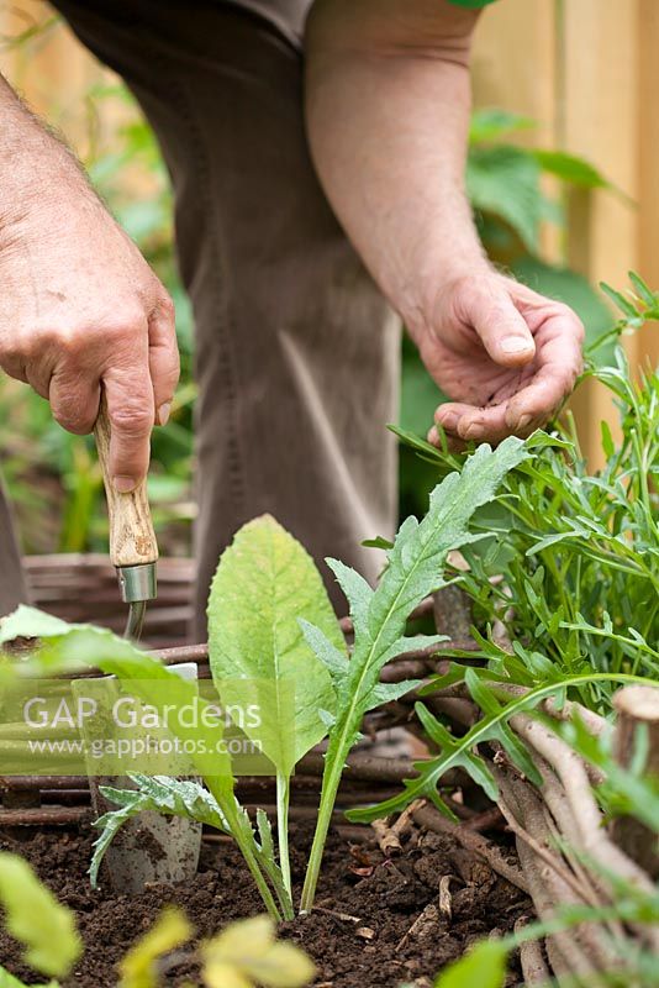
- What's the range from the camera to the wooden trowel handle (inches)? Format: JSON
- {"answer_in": 39.8}
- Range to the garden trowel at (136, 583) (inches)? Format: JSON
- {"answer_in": 40.0}
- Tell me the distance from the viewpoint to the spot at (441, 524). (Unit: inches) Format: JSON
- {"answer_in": 36.6}
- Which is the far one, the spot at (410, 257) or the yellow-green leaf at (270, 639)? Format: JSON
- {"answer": "spot at (410, 257)"}
